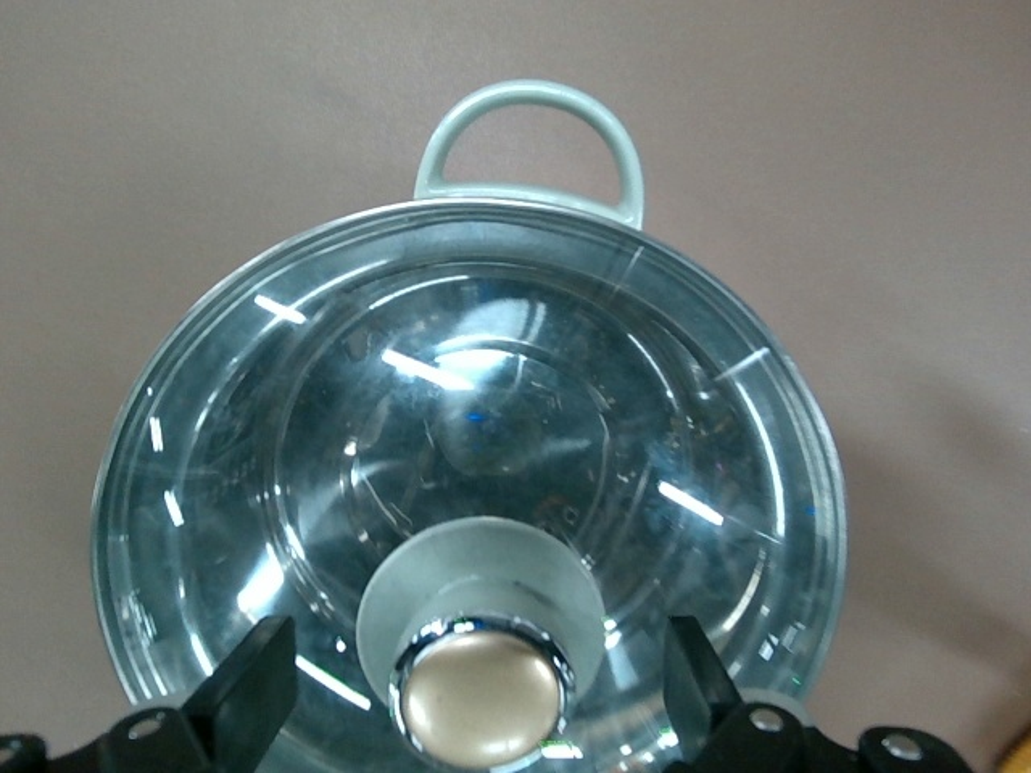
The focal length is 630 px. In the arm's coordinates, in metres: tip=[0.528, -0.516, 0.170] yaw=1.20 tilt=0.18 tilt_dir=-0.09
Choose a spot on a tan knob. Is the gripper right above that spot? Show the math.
Tan knob: pixel (480, 688)
Where the gripper would land: (481, 629)
Gap right in the picture ≈ 0.001 m
Gap up in the picture ≈ -0.003 m
Picture right, in the arm's axes = (cos(yaw), sin(yaw)) = (cos(1.20), sin(1.20)) = (0.362, 0.932)
Picture up, in the arm's axes = (-sin(yaw), cos(yaw)) = (-0.932, 0.362)
Move = gap right × picture right + gap up × picture up = 0.001 × (0.362, 0.932) + (-0.003) × (-0.932, 0.362) = (0.003, 0.000) m
Target = tip + move = (0.528, -0.516) + (0.003, 0.000) = (0.531, -0.516) m
Distance to move = √(0.003² + 0.000²) = 0.003 m
Lined up (within 0.02 m)? 0.003 < 0.02, so yes
